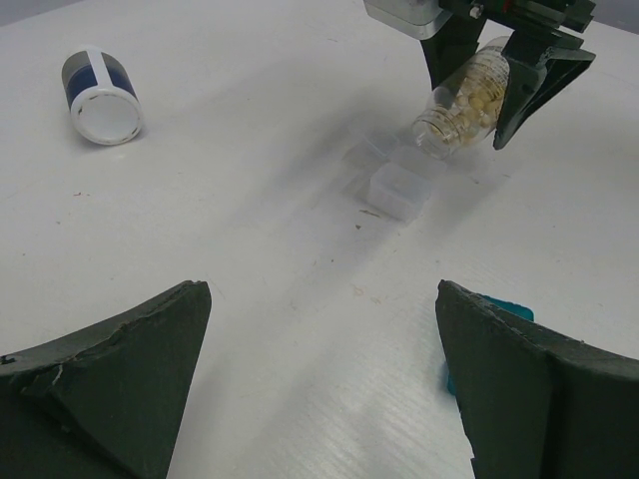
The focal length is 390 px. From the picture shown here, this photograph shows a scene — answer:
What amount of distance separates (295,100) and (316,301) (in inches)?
8.53

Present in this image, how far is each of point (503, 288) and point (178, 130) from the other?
11.33 inches

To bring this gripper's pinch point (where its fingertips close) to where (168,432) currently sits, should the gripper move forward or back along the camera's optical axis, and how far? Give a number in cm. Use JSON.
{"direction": "back", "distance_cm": 3.6}

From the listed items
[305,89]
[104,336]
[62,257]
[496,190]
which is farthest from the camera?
[305,89]

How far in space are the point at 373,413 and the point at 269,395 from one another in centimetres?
5.7

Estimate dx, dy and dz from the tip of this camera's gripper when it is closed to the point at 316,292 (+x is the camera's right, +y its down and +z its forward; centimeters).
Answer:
(-0.3, 1.3, 10.0)

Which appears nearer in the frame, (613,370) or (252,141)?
(613,370)

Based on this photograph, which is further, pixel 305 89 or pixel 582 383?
pixel 305 89

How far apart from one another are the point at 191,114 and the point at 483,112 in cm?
24.6

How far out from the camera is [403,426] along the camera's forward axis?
8.01 inches

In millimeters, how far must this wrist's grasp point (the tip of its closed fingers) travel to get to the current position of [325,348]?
89

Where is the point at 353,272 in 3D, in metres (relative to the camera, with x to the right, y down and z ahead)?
(0.022, 0.019, 0.259)

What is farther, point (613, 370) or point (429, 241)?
point (429, 241)

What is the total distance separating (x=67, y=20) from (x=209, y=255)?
0.393 metres

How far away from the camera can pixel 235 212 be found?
0.286m

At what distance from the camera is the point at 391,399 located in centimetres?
21.1

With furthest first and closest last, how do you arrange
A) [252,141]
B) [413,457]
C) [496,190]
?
1. [252,141]
2. [496,190]
3. [413,457]

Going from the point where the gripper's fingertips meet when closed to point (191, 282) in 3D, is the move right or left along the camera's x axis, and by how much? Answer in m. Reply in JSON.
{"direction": "left", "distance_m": 0.045}

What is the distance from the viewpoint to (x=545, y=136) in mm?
358

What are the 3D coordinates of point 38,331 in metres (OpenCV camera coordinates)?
(-0.163, 0.051, 0.225)

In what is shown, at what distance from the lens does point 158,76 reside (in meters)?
0.388

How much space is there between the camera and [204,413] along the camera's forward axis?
20.3cm

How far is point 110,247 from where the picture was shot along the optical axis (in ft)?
0.860

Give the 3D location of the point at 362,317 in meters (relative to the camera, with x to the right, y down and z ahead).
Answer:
(0.026, 0.046, 0.240)

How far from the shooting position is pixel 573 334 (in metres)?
0.239

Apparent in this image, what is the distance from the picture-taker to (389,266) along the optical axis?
26.4 cm

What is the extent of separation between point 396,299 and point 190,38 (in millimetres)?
379
